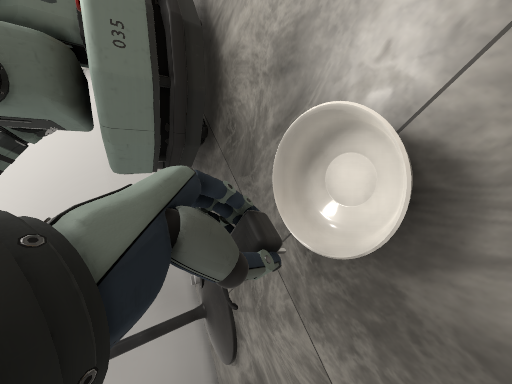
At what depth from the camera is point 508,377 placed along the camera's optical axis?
0.129 meters

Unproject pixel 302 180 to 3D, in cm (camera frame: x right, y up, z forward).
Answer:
(5.9, 1.5, 24.0)

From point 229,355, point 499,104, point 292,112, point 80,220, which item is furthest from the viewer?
point 229,355

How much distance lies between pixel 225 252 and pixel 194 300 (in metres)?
0.922

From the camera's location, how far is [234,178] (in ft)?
1.448

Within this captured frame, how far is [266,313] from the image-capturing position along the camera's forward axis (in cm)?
38.0

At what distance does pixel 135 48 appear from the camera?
1.178 feet

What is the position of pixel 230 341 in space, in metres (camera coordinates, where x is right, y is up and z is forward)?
(-0.070, -0.408, 0.518)

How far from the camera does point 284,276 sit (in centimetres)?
32.1

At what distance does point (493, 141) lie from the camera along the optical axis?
12.5 centimetres

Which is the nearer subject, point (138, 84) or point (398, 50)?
point (398, 50)

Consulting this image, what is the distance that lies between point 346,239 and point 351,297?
0.086 metres

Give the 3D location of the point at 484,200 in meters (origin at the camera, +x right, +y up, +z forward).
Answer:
(0.157, -0.006, 0.130)

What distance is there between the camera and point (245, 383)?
1.642 ft

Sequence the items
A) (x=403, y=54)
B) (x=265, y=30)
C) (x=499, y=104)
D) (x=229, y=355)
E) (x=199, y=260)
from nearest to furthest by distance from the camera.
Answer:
(x=199, y=260), (x=499, y=104), (x=403, y=54), (x=265, y=30), (x=229, y=355)

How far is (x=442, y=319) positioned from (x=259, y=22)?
440mm

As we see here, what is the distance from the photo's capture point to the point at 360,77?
0.190 meters

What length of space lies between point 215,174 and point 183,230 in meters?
0.475

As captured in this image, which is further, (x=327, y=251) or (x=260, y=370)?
(x=260, y=370)

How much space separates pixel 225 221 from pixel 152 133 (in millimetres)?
376

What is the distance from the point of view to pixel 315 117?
0.603ft

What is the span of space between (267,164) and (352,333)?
258 mm

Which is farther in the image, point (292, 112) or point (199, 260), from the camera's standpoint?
point (292, 112)
